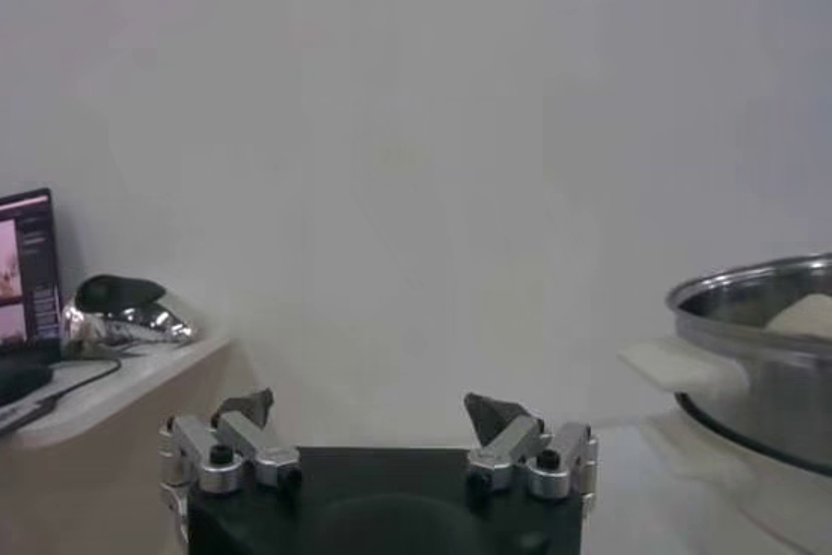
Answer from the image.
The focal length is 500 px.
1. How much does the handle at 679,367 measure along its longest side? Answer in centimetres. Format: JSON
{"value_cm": 7.9}
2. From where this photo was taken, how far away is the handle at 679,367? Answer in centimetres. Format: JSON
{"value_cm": 31.1}
